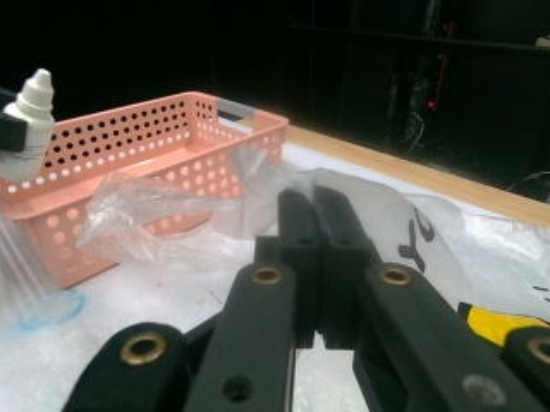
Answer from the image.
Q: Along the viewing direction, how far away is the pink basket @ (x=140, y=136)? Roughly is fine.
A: 53 cm
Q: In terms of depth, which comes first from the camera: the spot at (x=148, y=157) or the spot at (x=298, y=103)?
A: The spot at (x=148, y=157)
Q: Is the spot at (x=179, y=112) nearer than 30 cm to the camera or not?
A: No
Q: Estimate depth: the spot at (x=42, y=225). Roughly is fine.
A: 28 cm
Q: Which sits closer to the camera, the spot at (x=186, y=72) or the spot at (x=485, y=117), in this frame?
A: The spot at (x=186, y=72)
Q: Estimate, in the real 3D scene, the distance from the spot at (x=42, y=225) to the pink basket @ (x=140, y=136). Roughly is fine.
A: 27 cm
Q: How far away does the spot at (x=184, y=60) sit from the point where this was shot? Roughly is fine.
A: 127 cm
